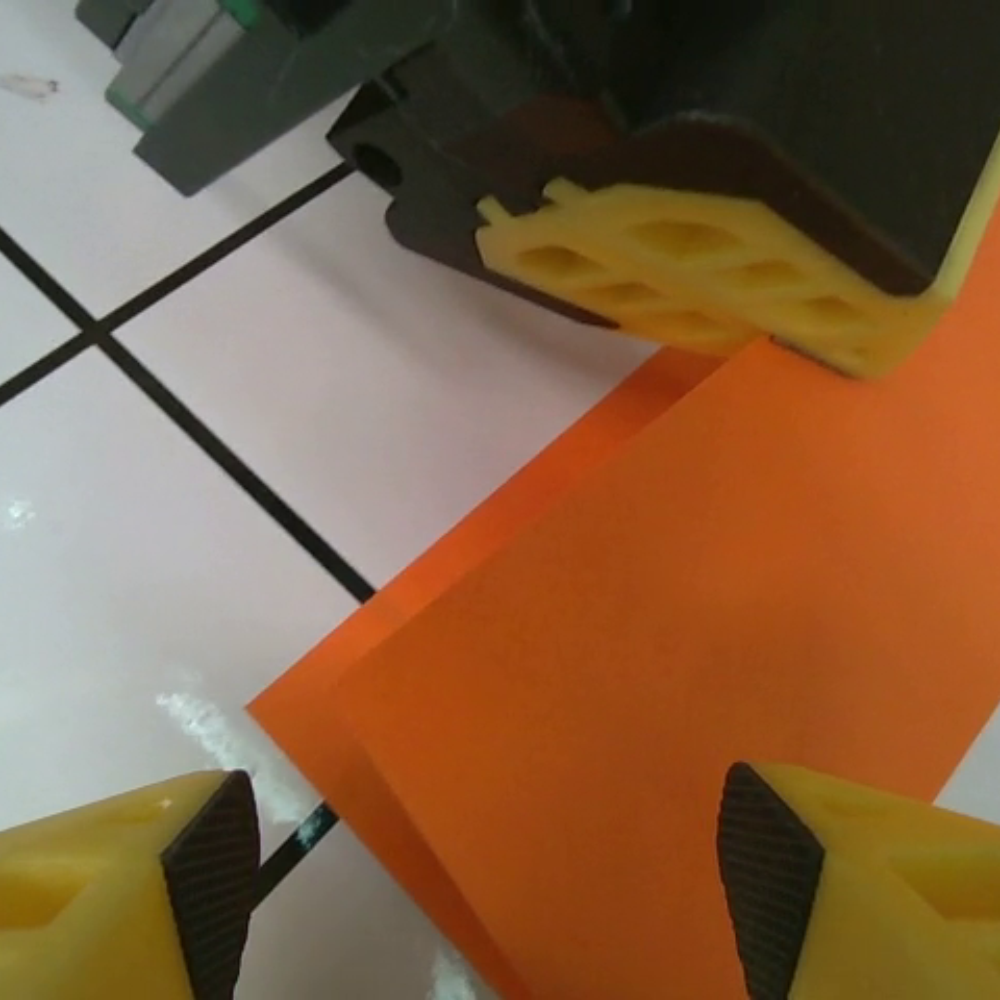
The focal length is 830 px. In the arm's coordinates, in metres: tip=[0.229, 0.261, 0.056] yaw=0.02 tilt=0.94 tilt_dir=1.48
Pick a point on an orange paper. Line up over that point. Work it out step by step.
Orange paper: at (636, 655)
Going straight down, the gripper lands at: (451, 845)
Gap right in the picture ~ 0.018 m
Gap up in the picture ~ 0.018 m
Picture right, in the arm's axes = (cos(yaw), sin(yaw)) = (cos(0.02), sin(0.02)) = (1.000, 0.020)
Picture up, in the arm's axes = (-sin(yaw), cos(yaw)) = (-0.020, 1.000)
Move = gap right * picture right + gap up * picture up = 0.018 * (1.000, 0.020) + 0.018 * (-0.020, 1.000) = (0.018, 0.018) m
New position = tip + move = (0.229, 0.261) + (0.018, 0.018) = (0.247, 0.279) m
Length of the move = sqrt(0.018**2 + 0.018**2) = 0.025 m
Lined up already (within 0.02 m)? 0.025 >= 0.02, so no
